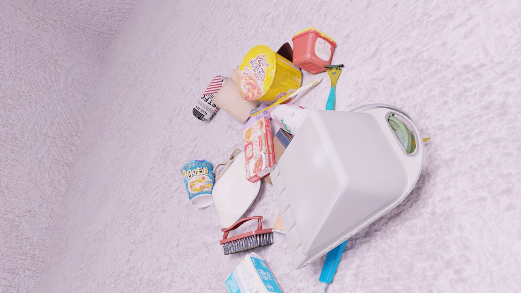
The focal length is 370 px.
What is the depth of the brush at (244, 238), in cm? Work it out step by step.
Edges: (220, 241), (272, 228)
Real span across the view ≈ 12.1 cm
Span in pixels = √((272 - 220)² + (241 - 228)²) = 54 px
Distance = focal length × real span / span in pixels = 370 × 12.1 / 54 = 82.9 cm
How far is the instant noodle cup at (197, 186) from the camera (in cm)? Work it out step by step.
Edges: (197, 159), (197, 207)
Real span across the view ≈ 13.4 cm
Span in pixels = 207 - 159 = 48 px
Distance = focal length × real span / span in pixels = 370 × 13.4 / 48 = 103.3 cm
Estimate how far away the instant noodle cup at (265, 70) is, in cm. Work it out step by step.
Edges: (237, 74), (301, 74)
Real span across the view ≈ 15.9 cm
Span in pixels = 301 - 237 = 64 px
Distance = focal length × real span / span in pixels = 370 × 15.9 / 64 = 91.9 cm
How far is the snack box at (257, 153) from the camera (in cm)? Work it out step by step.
Edges: (256, 120), (261, 178)
Real span across the view ≈ 13.9 cm
Span in pixels = √((261 - 256)² + (178 - 120)²) = 58 px
Distance = focal length × real span / span in pixels = 370 × 13.9 / 58 = 88.7 cm
